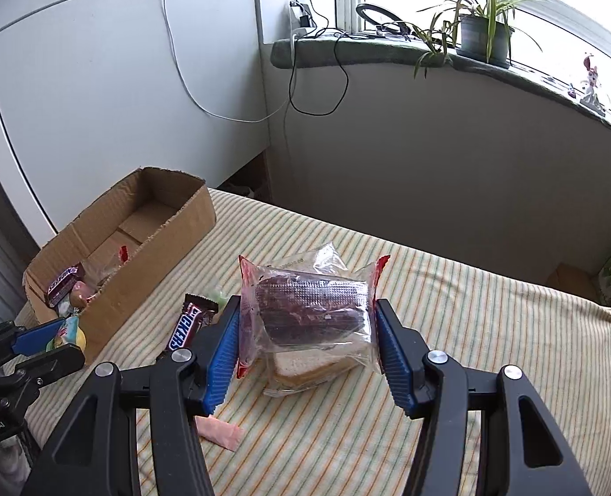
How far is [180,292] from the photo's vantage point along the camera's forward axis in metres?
0.270

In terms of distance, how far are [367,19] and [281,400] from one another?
1.369 m

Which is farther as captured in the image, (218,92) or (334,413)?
(218,92)

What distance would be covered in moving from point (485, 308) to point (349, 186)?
539mm

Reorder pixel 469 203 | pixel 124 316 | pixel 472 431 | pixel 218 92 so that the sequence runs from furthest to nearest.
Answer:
pixel 469 203
pixel 218 92
pixel 124 316
pixel 472 431

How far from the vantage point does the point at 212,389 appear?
7.1cm

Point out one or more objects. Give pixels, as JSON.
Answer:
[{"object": "clear bag", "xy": [304, 309]}]

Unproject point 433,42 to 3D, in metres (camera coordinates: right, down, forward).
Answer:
(0.247, -0.391, 0.370)

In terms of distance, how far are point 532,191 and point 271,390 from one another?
26.05 inches

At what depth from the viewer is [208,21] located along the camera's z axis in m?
0.396

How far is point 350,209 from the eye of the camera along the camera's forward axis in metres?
0.770

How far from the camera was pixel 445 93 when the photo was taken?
1.463 feet

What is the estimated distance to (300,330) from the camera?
0.096 meters

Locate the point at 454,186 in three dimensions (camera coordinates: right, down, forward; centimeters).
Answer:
(35.4, -14.3, 56.7)

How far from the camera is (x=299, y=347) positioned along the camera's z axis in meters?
0.097

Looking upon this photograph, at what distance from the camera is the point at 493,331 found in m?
0.212

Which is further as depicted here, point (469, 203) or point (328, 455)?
point (469, 203)

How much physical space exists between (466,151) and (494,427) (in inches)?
23.69
